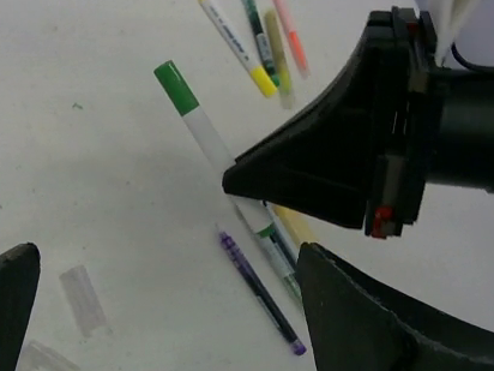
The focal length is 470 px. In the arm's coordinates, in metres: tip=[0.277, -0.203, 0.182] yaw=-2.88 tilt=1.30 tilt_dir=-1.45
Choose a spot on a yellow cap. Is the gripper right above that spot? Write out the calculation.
Yellow cap: at (258, 75)
Going straight down, the gripper lands at: (52, 317)
Gap right in the picture ≈ 0.168 m
Gap up in the picture ≈ 0.241 m
Picture right, in the arm's axes = (cos(yaw), sin(yaw)) = (cos(-2.88), sin(-2.88)) = (-0.966, -0.259)
Picture up, in the arm's axes = (-sin(yaw), cos(yaw)) = (0.259, -0.966)
Move = gap right × picture right + gap up × picture up = 0.168 × (-0.966, -0.259) + 0.241 × (0.259, -0.966) = (-0.100, -0.276) m
Target = tip + move = (0.277, -0.203) + (-0.100, -0.276) = (0.177, -0.479) m
Distance to move = √((-0.100)² + (-0.276)²) = 0.294 m
Lined up (within 0.02 m)? 0.294 ≥ 0.02, so no
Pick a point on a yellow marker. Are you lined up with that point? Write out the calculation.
Yellow marker: at (212, 10)
Going straight down, the gripper lands at: (52, 317)
Gap right in the picture ≈ 0.117 m
Gap up in the picture ≈ 0.301 m
Picture right, in the arm's axes = (cos(yaw), sin(yaw)) = (cos(-2.88), sin(-2.88)) = (-0.966, -0.259)
Picture up, in the arm's axes = (-sin(yaw), cos(yaw)) = (0.259, -0.966)
Move = gap right × picture right + gap up × picture up = 0.117 × (-0.966, -0.259) + 0.301 × (0.259, -0.966) = (-0.035, -0.321) m
Target = tip + move = (0.277, -0.203) + (-0.035, -0.321) = (0.242, -0.524) m
Distance to move = √((-0.035)² + (-0.321)²) = 0.323 m
Lined up (within 0.02 m)? 0.323 ≥ 0.02, so no
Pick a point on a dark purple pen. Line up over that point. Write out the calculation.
Dark purple pen: at (232, 249)
Going straight down, the gripper lands at: (52, 317)
Gap right in the picture ≈ 0.134 m
Gap up in the picture ≈ 0.063 m
Picture right, in the arm's axes = (cos(yaw), sin(yaw)) = (cos(-2.88), sin(-2.88)) = (-0.966, -0.259)
Picture up, in the arm's axes = (-sin(yaw), cos(yaw)) = (0.259, -0.966)
Move = gap right × picture right + gap up × picture up = 0.134 × (-0.966, -0.259) + 0.063 × (0.259, -0.966) = (-0.113, -0.096) m
Target = tip + move = (0.277, -0.203) + (-0.113, -0.096) = (0.164, -0.299) m
Distance to move = √((-0.113)² + (-0.096)²) = 0.148 m
Lined up before the move (within 0.02 m)? 0.148 ≥ 0.02, so no
